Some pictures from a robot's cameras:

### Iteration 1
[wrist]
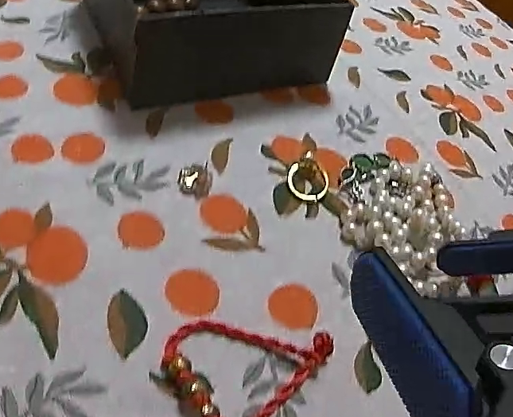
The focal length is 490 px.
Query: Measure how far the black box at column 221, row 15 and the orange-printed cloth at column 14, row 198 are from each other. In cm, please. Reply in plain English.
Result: I'd say 12.7 cm.
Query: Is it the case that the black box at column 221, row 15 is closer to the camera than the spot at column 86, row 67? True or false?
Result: true

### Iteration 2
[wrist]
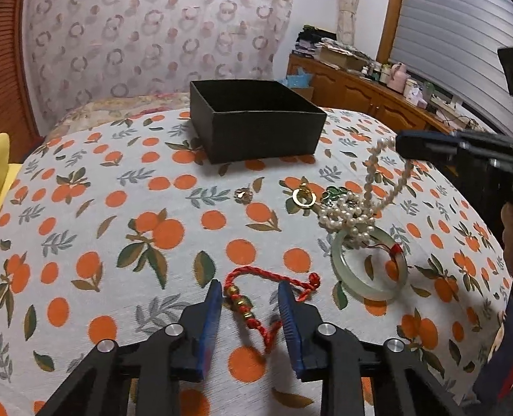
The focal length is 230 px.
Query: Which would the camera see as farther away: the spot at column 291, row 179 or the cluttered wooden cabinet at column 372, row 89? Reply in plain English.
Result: The cluttered wooden cabinet at column 372, row 89 is the farther one.

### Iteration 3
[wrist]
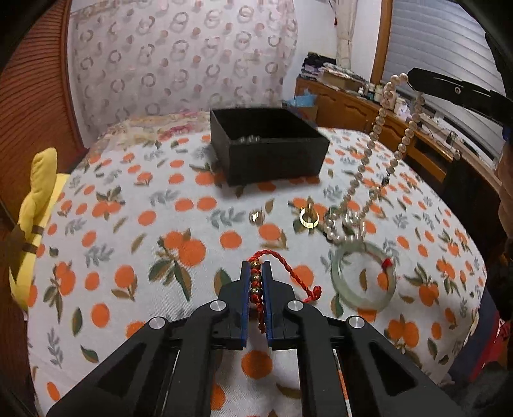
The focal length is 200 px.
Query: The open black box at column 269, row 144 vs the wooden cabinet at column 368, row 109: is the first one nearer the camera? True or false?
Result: true
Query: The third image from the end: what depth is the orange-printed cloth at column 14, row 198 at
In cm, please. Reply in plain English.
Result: Maybe 19.1 cm.
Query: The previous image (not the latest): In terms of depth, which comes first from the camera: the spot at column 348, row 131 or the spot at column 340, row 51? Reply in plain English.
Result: The spot at column 348, row 131, by the look of it.
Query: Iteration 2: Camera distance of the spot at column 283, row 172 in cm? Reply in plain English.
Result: I'd say 23.5 cm.
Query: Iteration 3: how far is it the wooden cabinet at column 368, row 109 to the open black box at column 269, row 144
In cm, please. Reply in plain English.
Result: Just about 154.5 cm.
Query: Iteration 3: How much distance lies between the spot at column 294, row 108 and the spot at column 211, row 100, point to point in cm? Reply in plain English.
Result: Just about 91.0 cm.
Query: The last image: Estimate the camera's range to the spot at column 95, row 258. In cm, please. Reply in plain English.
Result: Roughly 14.1 cm from the viewpoint.
